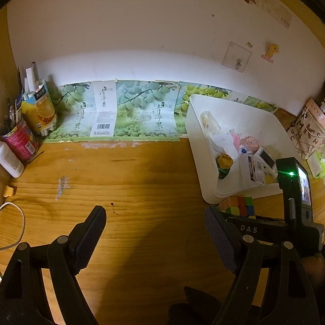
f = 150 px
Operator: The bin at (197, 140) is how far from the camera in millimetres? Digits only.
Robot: 301
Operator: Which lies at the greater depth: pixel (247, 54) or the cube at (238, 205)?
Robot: pixel (247, 54)
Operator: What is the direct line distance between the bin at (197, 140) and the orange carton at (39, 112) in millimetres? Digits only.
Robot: 356
